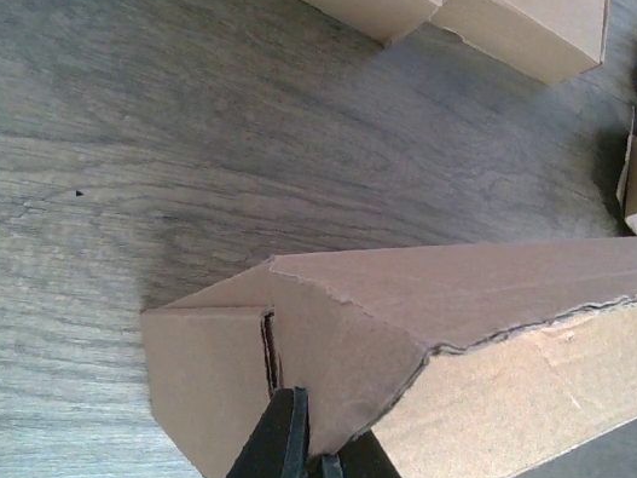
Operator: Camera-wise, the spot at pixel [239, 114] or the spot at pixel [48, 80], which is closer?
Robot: The spot at pixel [48, 80].
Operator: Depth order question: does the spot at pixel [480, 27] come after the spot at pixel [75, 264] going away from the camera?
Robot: Yes.
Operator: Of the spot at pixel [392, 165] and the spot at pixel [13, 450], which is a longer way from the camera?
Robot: The spot at pixel [392, 165].
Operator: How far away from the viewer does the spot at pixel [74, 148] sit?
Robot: 25.7 cm.
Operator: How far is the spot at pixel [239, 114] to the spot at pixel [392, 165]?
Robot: 12.4 cm.
